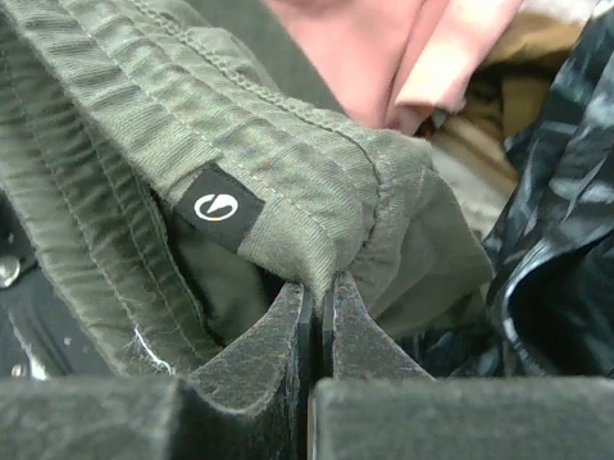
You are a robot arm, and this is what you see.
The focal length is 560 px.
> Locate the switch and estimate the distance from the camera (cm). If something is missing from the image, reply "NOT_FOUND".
NOT_FOUND
> What's the depth of the surface at x=518, y=99 in this frame? (Unit: cm) A rough figure will do.
47
